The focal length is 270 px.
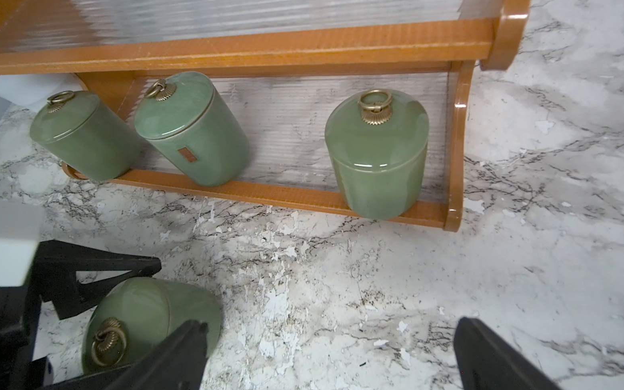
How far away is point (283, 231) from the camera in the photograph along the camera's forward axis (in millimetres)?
291

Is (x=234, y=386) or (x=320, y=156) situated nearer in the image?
(x=234, y=386)

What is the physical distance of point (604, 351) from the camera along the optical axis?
0.613ft

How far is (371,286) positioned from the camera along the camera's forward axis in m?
0.246

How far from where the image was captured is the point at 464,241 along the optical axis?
238 mm

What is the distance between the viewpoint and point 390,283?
0.797 ft

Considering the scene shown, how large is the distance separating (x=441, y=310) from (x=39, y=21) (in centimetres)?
46.2

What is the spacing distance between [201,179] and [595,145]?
0.386 m

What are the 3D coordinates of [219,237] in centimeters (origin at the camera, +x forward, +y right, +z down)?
(31.0, -10.3, 4.3)

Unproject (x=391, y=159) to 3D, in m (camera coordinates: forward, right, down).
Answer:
(0.175, 0.053, -0.022)

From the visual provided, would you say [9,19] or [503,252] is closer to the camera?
[503,252]

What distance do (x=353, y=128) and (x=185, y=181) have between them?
22.7cm

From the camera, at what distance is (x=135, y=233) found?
1.130 ft

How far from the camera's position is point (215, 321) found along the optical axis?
26.4 centimetres

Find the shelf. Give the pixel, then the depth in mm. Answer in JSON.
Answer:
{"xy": [228, 50], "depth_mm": 172}

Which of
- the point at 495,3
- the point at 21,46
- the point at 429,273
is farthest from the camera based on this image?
the point at 21,46

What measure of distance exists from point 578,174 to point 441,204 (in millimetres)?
128

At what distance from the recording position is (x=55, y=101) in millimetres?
293
